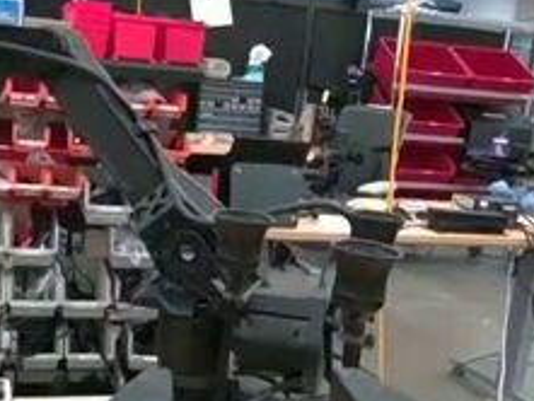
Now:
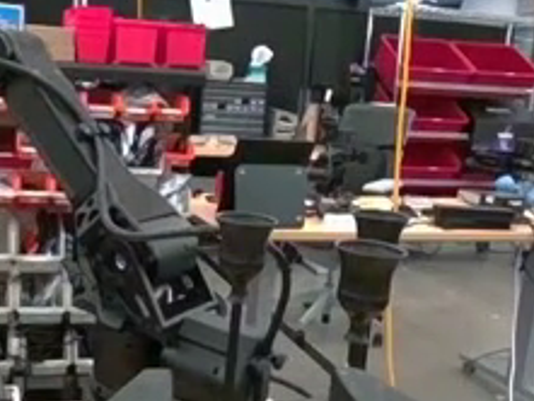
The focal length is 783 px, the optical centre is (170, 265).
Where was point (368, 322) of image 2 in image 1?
[361, 323]
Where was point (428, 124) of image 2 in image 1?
[424, 127]
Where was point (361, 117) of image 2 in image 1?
[357, 118]
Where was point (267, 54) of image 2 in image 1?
[265, 53]
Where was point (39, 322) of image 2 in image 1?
[32, 315]
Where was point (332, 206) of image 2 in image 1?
[327, 206]
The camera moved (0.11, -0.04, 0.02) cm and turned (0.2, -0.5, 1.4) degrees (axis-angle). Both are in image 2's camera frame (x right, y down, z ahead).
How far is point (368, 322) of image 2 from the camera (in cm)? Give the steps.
Same point in image 1: (361, 323)
Lens distortion: small
With the camera's turn undone = (361, 323) rotated by (-0.2, 0.5, -1.4) degrees = (370, 321)
Parallax in x = 370 - 368 = 2 px, too small to triangulate
Estimated depth ≈ 36.0 cm
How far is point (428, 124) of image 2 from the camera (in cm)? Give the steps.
Same point in image 1: (424, 127)
Lens distortion: small
With the camera's turn undone = (424, 127) rotated by (-0.2, 0.5, -1.4) degrees = (428, 123)
Parallax in y = 123 - 124 = -1 px, too small to triangulate
Estimated depth ≈ 526.7 cm
